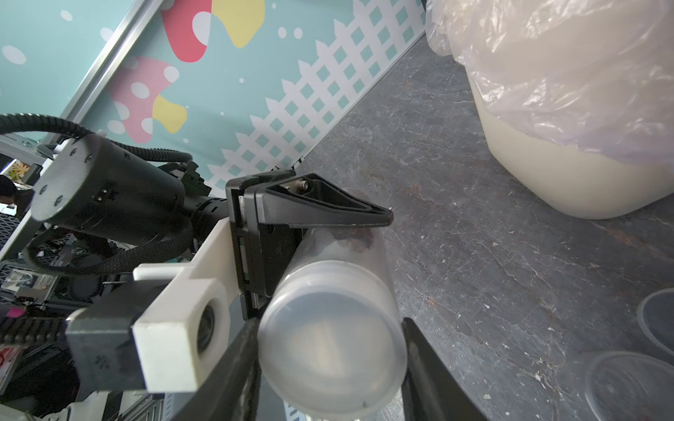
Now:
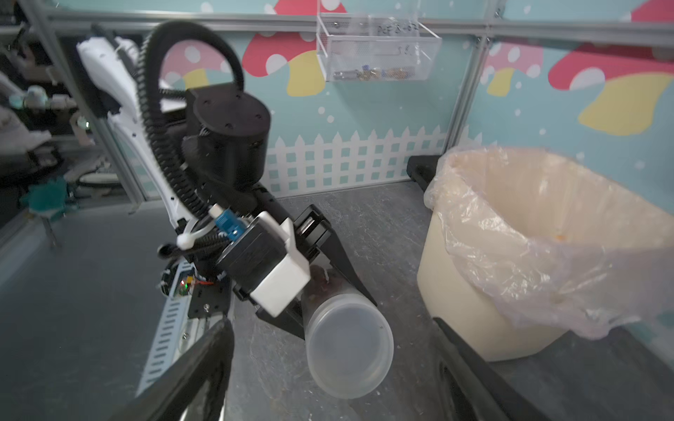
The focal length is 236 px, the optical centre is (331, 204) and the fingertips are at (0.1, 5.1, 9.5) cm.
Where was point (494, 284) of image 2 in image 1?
[600, 127]
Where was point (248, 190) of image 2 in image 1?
[183, 223]
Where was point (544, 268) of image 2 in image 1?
out of view
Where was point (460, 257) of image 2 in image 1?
[514, 111]
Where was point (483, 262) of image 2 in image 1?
[559, 98]
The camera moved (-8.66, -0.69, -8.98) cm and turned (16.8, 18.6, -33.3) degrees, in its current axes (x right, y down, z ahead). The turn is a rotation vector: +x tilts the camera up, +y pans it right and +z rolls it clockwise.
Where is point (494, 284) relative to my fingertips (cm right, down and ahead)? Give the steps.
In image 1: (600, 127)
Lens distortion: small
Corrected for the turn = (600, 127) rotated by (-16.8, -18.6, 33.3) degrees = (457, 311)
Shift in x = 457 - 494 = -37 px
Pixels from centre = 457 - 331 = 126 px
Depth = (focal length · move right - pixels from centre · move ahead) / shift = (236 · (-8.66) - 126 · (-8.98)) / (-37) = (-2043.76 - (-1131.48)) / (-37) = -912.28 / (-37) = 24.7 cm
Right of the camera ≈ 17.2 cm
Down from the camera ≈ 7.9 cm
From the fingertips = (right, down, depth) - fingertips = (17.2, 7.9, 24.7) - (0.1, 5.1, 9.5) = (17.1, 2.8, 15.2) cm
Would the fingertips close on that exact spot? no
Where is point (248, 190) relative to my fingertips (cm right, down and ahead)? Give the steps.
In image 1: (183, 223)
Lens distortion: small
Corrected for the turn = (183, 223) rotated by (-16.8, -18.6, 33.3) degrees = (42, 166)
Shift in x = 42 - 248 = -206 px
Pixels from centre = 42 - 331 = -289 px
Depth = (focal length · move right - pixels from centre · move ahead) / shift = (236 · (-8.66) - (-289) · (-8.98)) / (-206) = (-2043.76 - 2595.22) / (-206) = -4638.98 / (-206) = 22.5 cm
Right of the camera ≈ -8.0 cm
Down from the camera ≈ -1.2 cm
From the fingertips = (right, down, depth) - fingertips = (-8.0, -1.2, 22.5) - (0.1, 5.1, 9.5) = (-8.1, -6.3, 13.0) cm
Would the fingertips close on that exact spot? no
